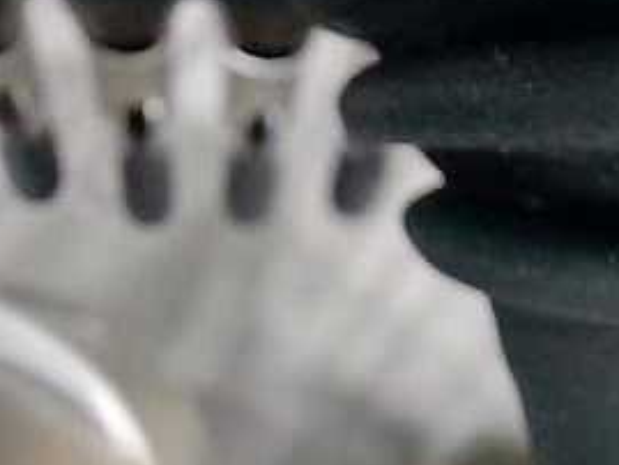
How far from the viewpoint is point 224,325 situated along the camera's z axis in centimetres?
54.3

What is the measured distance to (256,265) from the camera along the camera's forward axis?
55.8cm

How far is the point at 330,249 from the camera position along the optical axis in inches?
22.93

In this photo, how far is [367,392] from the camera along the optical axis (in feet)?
1.913

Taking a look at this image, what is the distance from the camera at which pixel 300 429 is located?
558 millimetres

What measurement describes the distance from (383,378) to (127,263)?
9.14 inches

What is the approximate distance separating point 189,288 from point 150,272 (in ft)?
0.109

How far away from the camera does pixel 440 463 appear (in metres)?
0.602

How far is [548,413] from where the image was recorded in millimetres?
83

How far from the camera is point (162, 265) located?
530 millimetres

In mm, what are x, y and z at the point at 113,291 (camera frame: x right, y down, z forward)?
(-147, 42, 514)

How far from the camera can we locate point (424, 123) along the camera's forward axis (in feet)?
0.219

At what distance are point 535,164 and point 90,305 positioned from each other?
0.480m

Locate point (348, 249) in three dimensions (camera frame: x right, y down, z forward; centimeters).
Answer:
(3.0, 1.5, 58.8)

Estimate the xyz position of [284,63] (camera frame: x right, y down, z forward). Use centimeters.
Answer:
(-0.6, -3.1, 13.9)
